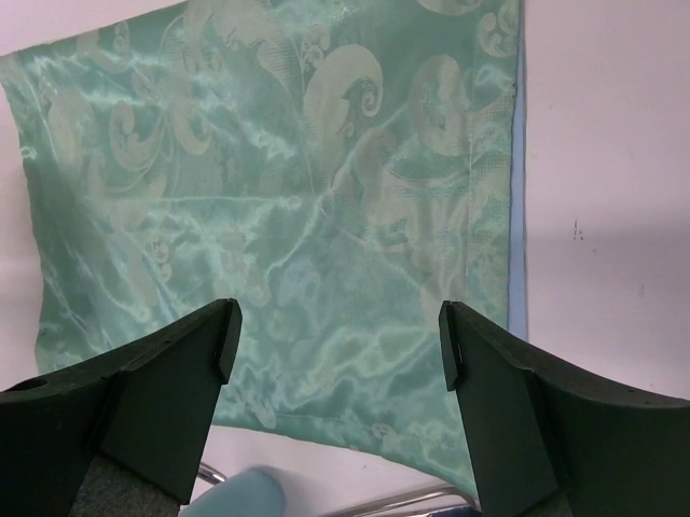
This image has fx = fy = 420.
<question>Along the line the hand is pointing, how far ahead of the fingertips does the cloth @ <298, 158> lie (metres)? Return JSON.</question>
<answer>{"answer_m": 0.203}</answer>
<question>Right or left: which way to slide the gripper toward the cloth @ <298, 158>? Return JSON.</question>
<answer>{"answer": "left"}</answer>
